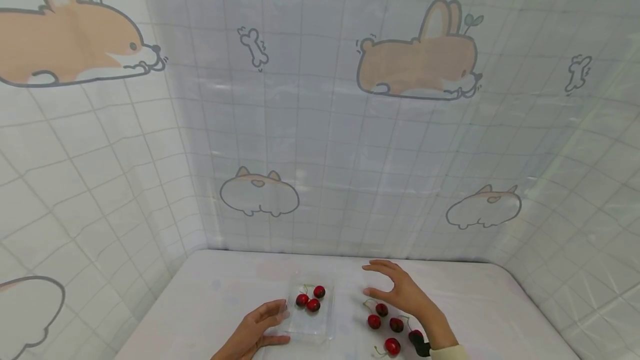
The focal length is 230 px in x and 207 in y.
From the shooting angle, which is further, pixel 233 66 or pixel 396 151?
pixel 396 151

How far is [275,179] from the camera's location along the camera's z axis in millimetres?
580

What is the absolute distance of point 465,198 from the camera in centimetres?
60.1

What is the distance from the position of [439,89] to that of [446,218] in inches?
15.11

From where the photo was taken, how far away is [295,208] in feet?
2.094

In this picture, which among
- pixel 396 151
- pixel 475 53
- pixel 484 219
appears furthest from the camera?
pixel 484 219

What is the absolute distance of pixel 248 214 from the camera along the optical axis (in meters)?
0.655

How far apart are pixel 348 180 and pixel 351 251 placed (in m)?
0.295

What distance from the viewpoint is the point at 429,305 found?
1.520 ft

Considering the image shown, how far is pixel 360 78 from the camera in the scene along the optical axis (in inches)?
17.52

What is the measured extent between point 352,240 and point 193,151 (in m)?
0.508

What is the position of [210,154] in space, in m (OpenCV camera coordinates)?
(-0.288, -0.069, 0.563)

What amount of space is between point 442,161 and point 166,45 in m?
0.629

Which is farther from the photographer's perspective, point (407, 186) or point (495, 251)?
point (495, 251)

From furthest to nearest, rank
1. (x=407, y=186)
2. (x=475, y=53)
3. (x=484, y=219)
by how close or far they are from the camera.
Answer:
(x=484, y=219), (x=407, y=186), (x=475, y=53)

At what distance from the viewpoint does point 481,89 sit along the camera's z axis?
0.452m

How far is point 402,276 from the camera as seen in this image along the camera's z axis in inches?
20.06

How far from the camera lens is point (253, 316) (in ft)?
1.672

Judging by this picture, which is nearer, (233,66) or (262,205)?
(233,66)

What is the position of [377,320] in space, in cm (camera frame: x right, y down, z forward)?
(11.6, 36.9, 55.1)

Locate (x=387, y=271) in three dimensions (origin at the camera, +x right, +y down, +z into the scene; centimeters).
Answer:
(13.2, 22.7, 51.9)

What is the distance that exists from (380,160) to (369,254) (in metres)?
0.381

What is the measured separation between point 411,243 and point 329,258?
0.261 metres
